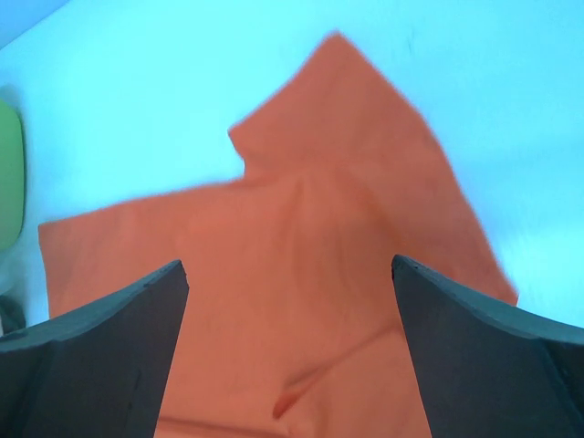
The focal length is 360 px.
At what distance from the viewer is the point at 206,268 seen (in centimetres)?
39.1

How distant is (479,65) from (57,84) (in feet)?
1.86

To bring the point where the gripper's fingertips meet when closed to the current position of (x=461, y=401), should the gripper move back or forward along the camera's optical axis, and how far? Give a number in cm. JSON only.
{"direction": "back", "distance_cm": 5.8}

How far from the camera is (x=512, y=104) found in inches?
10.77

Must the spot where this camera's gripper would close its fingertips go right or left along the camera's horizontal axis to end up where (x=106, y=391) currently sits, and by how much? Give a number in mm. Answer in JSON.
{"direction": "left", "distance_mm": 44}

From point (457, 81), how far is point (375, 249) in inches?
6.10

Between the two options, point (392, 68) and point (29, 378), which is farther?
point (392, 68)

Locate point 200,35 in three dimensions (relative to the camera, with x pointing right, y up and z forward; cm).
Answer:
(-10.8, 22.0, 41.2)

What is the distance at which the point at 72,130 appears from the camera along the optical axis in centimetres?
50.7

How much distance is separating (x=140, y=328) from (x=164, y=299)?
2.0 centimetres

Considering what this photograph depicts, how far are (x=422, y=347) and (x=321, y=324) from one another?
0.22m

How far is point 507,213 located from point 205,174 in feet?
0.97

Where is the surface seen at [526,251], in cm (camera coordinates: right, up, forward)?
(17.6, -2.1, 26.5)

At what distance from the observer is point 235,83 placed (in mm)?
386

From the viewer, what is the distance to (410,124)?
30.5 cm

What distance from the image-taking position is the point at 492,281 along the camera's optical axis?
273 millimetres

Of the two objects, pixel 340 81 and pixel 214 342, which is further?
pixel 214 342

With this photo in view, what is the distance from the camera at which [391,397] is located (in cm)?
30.2

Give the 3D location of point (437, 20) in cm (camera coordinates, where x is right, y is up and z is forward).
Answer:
(12.3, 17.3, 30.0)

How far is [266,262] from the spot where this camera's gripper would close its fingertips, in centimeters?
21.2

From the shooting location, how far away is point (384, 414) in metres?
0.30

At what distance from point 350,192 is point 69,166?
41.7 cm

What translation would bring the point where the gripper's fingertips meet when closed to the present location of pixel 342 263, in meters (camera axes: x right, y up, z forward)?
(0.047, -0.018, 0.176)

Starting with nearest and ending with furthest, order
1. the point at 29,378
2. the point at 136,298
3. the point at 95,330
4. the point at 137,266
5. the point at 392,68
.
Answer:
the point at 29,378
the point at 95,330
the point at 136,298
the point at 392,68
the point at 137,266

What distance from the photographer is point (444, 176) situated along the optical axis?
29.1 centimetres

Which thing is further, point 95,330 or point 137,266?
point 137,266

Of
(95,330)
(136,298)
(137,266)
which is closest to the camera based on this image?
(95,330)
